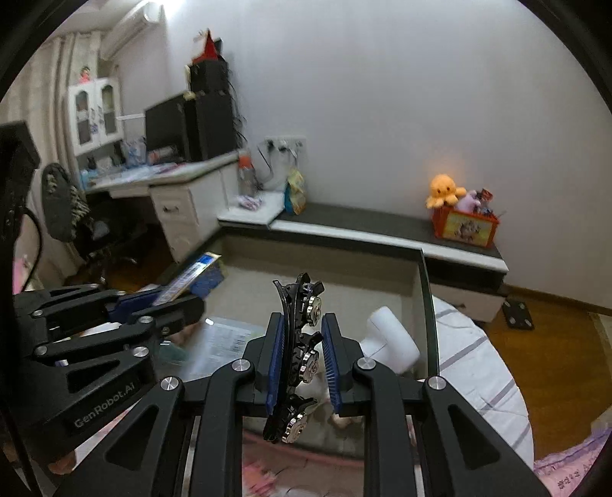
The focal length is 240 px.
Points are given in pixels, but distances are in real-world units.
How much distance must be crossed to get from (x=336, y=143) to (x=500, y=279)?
106.2 cm

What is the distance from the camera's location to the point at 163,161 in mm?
1320

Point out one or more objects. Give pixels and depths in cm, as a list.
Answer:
- hair clip (300, 344): 11.1 cm

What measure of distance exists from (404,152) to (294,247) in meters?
1.021

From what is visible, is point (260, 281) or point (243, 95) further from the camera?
point (243, 95)

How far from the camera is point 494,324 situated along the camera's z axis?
970mm

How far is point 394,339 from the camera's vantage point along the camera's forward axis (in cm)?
16.6

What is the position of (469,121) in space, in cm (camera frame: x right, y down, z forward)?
(82.2, -68.5, 77.7)

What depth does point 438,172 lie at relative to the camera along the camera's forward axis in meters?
0.991

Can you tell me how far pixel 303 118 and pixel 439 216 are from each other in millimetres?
843

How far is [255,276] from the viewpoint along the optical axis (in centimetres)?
31.2

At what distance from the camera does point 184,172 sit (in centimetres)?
91.1

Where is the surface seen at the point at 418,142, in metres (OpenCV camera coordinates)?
(0.579, -0.590, 0.948)

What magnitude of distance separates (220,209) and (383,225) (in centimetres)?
83.1

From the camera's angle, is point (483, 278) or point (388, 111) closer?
point (483, 278)

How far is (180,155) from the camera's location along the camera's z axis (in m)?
1.297

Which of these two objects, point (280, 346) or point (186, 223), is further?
point (186, 223)

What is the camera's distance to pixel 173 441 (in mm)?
44
